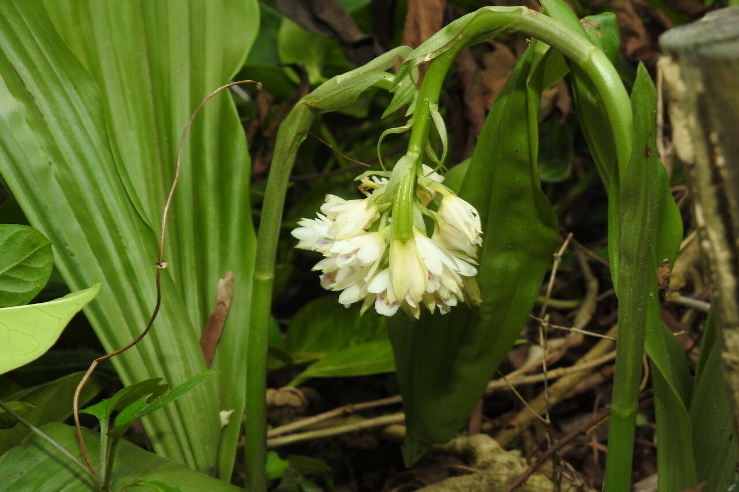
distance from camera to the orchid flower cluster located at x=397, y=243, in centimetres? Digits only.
25.1

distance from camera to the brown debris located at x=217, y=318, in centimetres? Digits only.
33.2

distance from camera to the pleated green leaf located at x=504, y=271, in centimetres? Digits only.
29.5

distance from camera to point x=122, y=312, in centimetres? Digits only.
31.2

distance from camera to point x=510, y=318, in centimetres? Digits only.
30.6

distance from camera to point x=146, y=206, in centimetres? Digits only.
32.3

